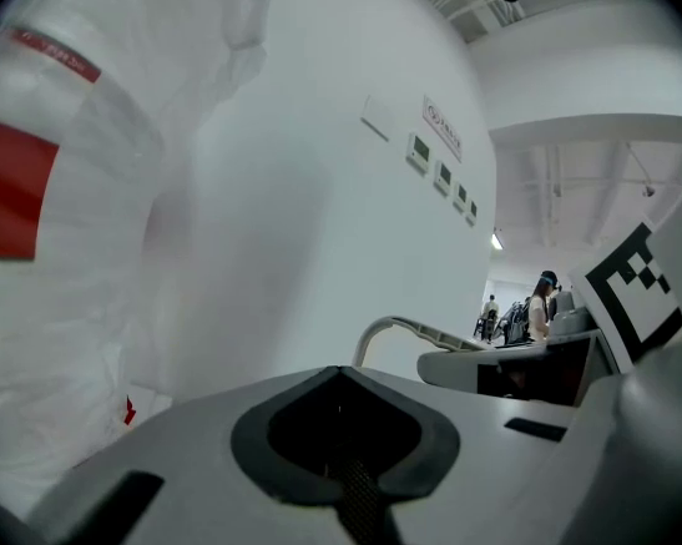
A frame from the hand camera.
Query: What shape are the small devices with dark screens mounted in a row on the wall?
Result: They look roughly rectangular, or squarish, with dark screens.
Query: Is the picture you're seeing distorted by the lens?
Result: Yes, it has a wide-angle, fisheye look, with the walls and ceiling appearing curved.
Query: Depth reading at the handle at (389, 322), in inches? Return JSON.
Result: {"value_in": 7.6}
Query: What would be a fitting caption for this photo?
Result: A tilted wide-angle view past a grey gripper toward a white wall, with people in the room beyond.
